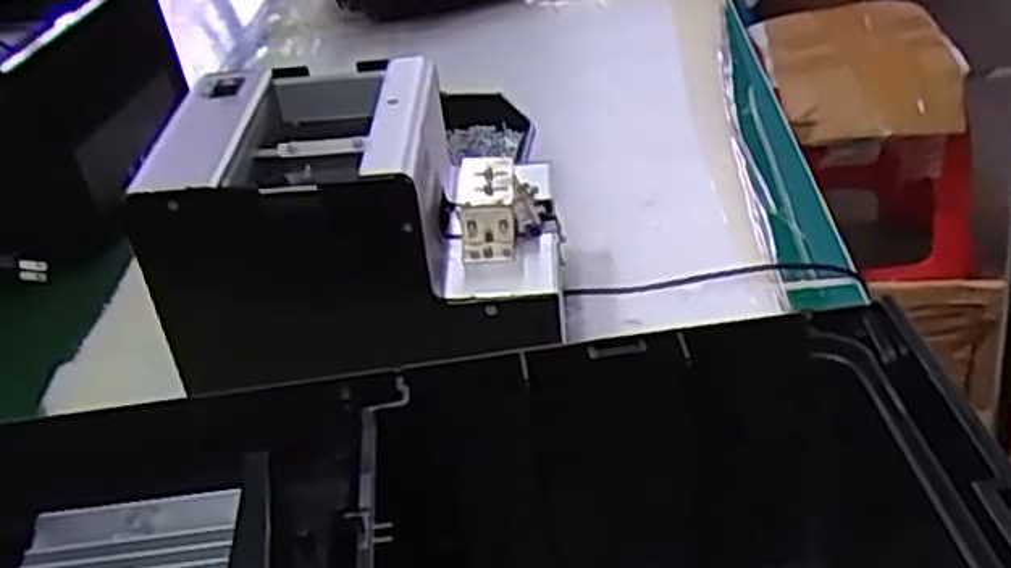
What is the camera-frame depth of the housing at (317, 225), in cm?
49.6
